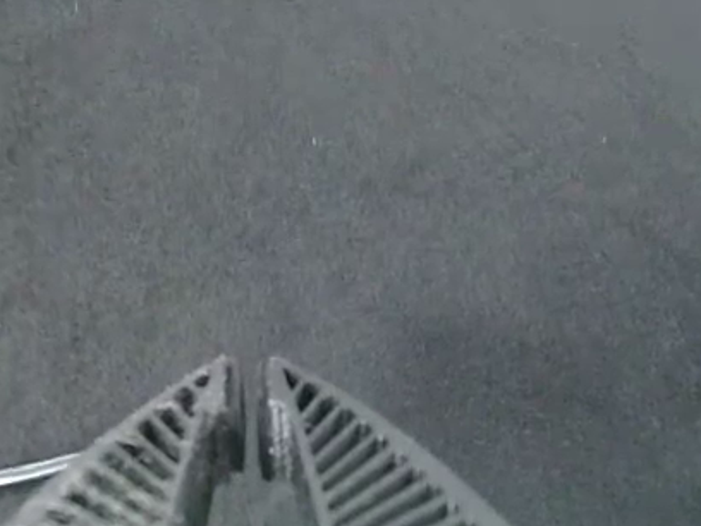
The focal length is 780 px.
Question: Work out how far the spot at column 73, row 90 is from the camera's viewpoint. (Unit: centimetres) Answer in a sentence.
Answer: The spot at column 73, row 90 is at a depth of 25.3 cm.

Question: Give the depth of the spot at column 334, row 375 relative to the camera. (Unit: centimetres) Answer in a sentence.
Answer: Looking through the camera, the spot at column 334, row 375 is about 21.7 cm away.

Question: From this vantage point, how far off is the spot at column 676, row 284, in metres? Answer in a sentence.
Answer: Seen from the camera, the spot at column 676, row 284 lies at a depth of 0.238 m.

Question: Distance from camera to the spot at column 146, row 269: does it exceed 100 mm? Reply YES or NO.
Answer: YES

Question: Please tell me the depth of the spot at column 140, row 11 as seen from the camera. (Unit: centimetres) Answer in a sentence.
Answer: Seen from the camera, the spot at column 140, row 11 lies at a depth of 27.0 cm.

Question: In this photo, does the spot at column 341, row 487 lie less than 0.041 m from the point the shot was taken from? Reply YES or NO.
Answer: NO

